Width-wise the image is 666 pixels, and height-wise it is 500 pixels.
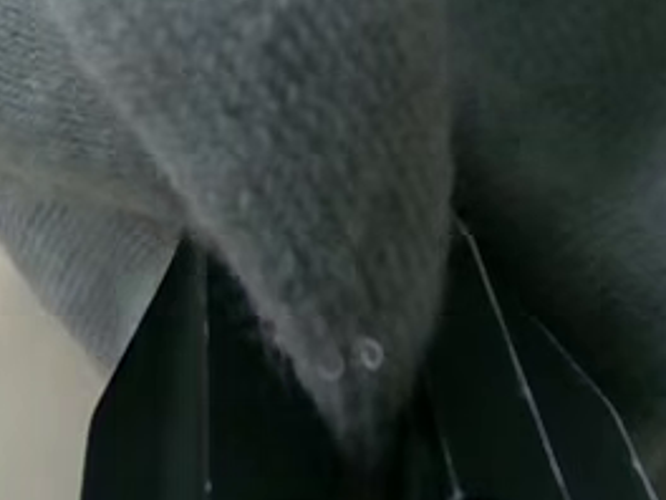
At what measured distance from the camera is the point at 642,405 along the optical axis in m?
0.077

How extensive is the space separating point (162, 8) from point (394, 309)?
0.073 ft

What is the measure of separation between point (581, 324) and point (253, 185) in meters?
0.034

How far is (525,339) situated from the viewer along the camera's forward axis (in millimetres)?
64

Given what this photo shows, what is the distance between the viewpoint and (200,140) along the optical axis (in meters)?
0.055

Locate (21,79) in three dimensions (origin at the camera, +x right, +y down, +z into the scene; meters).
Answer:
(-0.023, -0.012, 0.069)

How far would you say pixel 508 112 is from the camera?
8.7 centimetres

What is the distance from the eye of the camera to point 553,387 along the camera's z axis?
6.3 centimetres

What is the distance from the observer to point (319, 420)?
0.196 ft

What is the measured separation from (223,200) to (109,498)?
18mm

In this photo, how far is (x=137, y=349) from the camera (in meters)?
0.061

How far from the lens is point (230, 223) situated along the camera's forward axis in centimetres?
5.8

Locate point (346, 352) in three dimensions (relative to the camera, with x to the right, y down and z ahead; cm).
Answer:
(0.1, 0.6, 6.0)

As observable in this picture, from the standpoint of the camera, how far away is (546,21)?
8.6 centimetres

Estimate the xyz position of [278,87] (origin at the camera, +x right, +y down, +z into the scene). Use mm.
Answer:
(-3, -9, 54)
